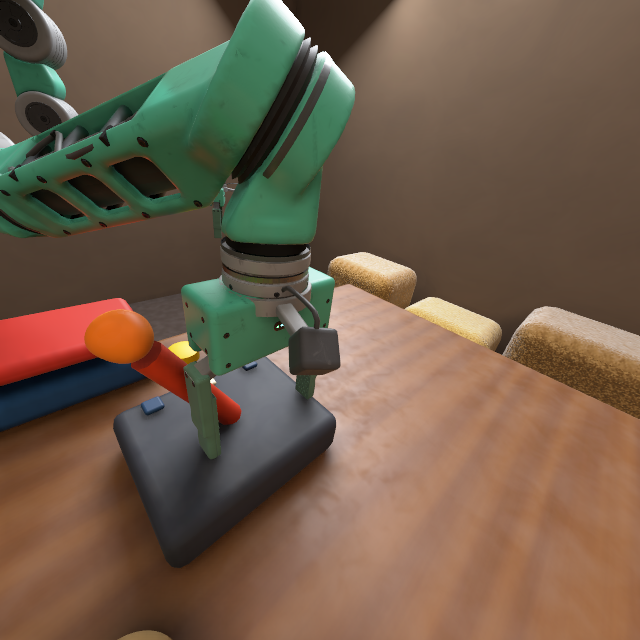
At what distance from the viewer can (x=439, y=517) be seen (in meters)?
0.272

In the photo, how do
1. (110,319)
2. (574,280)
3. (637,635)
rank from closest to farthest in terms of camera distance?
(110,319) < (637,635) < (574,280)

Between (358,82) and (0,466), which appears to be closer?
(0,466)

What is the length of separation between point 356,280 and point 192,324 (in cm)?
147.0

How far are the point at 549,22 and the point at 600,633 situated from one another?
1.873 metres

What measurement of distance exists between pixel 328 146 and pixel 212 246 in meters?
2.349

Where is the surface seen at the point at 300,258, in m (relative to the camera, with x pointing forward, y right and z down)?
(0.186, -0.013, -0.041)

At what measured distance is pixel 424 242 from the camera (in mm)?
1762

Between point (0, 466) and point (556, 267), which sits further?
point (556, 267)

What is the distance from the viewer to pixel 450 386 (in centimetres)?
44.3

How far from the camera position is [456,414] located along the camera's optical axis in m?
0.392

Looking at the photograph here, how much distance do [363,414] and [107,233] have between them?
2.066 meters

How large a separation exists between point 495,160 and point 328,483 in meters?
1.703

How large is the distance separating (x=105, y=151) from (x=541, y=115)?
1.734 meters

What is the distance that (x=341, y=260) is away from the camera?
1.708 meters

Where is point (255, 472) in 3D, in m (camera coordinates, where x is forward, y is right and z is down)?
(0.239, -0.055, 0.131)

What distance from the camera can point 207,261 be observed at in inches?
90.08

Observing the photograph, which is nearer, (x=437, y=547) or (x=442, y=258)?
(x=437, y=547)

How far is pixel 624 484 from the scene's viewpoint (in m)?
0.327

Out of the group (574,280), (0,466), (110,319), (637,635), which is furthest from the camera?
(574,280)

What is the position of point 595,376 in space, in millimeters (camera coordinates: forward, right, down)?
(1002, 988, 203)

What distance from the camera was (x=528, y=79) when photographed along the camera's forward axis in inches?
48.50

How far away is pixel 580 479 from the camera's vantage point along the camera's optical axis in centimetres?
32.6
